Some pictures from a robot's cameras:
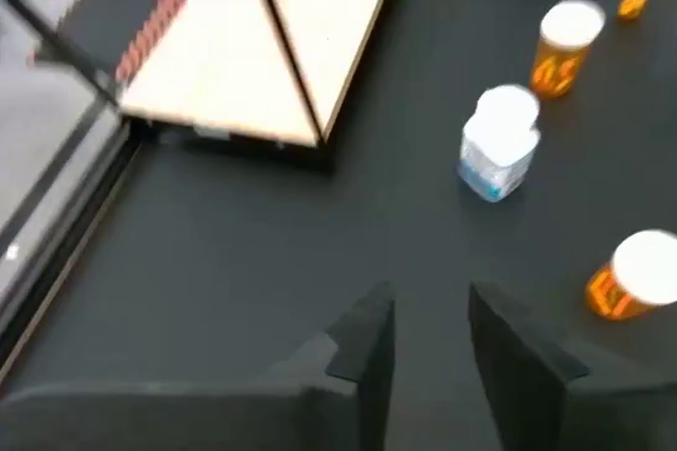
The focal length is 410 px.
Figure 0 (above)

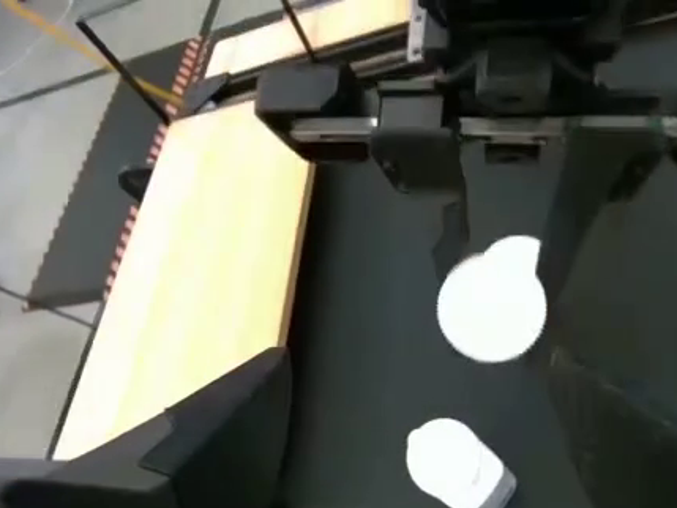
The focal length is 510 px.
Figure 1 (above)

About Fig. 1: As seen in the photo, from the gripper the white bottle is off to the right.
